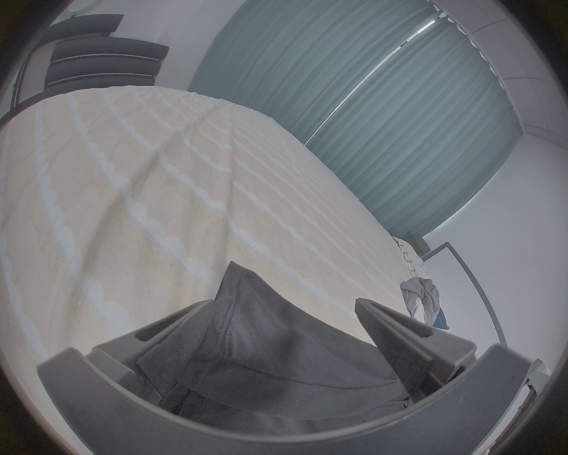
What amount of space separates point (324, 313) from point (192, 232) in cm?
19.4

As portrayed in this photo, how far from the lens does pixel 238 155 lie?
0.307 m

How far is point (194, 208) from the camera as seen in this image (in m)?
0.161

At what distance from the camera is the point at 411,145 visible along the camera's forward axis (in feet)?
3.558

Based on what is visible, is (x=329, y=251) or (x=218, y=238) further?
(x=329, y=251)

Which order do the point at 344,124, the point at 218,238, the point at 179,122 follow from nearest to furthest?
1. the point at 218,238
2. the point at 179,122
3. the point at 344,124

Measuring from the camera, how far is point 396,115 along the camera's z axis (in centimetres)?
100.3

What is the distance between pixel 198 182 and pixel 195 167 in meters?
0.035

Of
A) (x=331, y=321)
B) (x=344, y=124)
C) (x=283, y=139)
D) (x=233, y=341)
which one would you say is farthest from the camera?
(x=344, y=124)

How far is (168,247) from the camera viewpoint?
0.394ft

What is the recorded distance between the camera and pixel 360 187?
4.720ft

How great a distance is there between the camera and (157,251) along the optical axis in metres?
0.111

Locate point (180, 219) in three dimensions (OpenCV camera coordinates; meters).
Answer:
(-0.107, -0.008, 0.142)

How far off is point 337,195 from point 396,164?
3.712 feet

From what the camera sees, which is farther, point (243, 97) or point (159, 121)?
point (243, 97)

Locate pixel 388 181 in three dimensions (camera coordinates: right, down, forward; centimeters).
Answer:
(105.7, -46.4, 132.8)

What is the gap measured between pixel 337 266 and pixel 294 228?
118 mm

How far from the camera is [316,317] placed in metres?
0.182

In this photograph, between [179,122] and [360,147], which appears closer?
[179,122]

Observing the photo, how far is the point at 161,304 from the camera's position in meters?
0.091

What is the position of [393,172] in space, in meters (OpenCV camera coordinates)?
(1.093, -0.544, 1.272)

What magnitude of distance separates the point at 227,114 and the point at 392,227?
1.886m

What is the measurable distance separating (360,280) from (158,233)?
1.234 ft
